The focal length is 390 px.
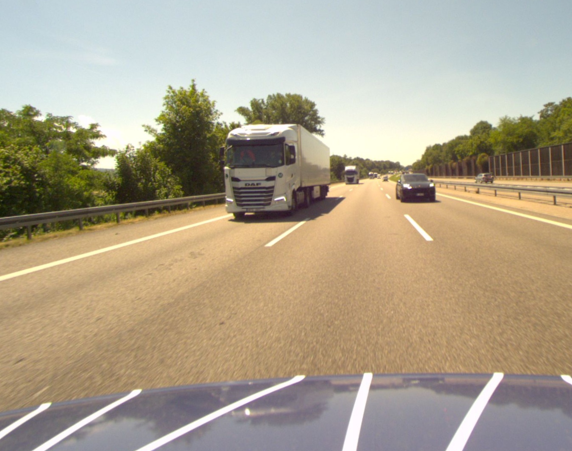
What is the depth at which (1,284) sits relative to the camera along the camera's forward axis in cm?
795

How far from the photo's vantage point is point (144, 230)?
1503 cm

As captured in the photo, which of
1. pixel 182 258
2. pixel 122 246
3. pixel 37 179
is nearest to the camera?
pixel 182 258

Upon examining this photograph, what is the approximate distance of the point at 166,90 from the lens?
31253 mm

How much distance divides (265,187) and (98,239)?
5405 mm

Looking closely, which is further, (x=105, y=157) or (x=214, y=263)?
(x=105, y=157)

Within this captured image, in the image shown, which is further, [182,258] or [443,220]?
[443,220]

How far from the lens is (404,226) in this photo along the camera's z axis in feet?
37.9

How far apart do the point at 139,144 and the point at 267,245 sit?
1889 centimetres

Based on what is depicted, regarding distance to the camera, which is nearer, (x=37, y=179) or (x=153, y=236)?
(x=153, y=236)

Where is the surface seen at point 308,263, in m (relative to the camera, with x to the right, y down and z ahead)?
(0.50, 0.72, 7.65)

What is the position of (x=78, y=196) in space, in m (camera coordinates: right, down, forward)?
(-8.75, -1.42, 19.25)

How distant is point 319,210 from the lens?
19259 mm

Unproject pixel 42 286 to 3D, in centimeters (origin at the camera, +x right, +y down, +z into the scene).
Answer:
(-386, 95, 759)

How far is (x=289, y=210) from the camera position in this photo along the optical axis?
1554 cm

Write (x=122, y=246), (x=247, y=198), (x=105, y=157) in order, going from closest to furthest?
(x=122, y=246) < (x=247, y=198) < (x=105, y=157)

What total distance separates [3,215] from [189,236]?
25.8ft

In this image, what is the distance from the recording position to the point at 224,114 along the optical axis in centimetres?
3047

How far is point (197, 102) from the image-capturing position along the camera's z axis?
98.8ft

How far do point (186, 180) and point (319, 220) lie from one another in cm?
1643

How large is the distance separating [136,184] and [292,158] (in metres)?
11.8

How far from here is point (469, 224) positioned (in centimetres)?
1132

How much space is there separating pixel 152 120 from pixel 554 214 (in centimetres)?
2980
